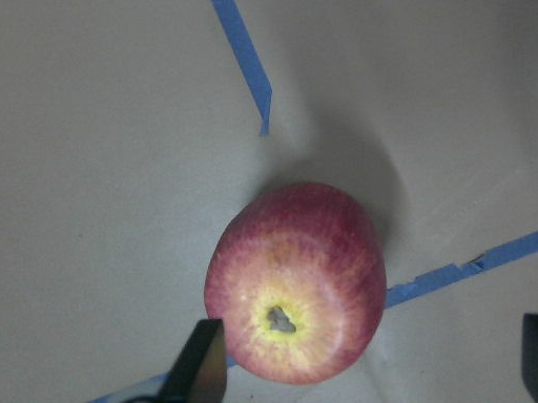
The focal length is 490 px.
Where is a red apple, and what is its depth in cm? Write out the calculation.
Position in the image: (295, 288)
Endpoints: (255, 200), (341, 370)
Apparent size = sqrt((341 - 255)**2 + (370 - 200)**2) = 191 px
True size ~ 7.3 cm
Distance = focal length * true size / apparent size = 490 * 7.3 / 191 = 18.7 cm
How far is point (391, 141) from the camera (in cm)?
23.2
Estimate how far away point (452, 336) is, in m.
0.25
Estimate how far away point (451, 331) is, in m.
0.25
